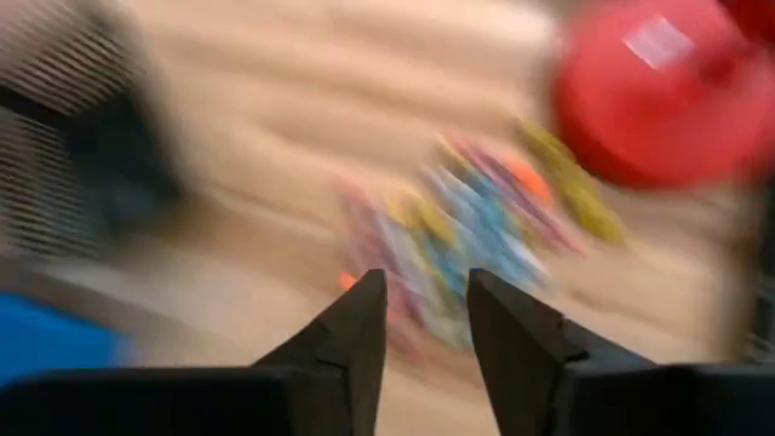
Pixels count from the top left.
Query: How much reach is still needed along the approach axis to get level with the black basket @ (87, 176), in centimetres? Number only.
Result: 16.2
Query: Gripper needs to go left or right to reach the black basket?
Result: left
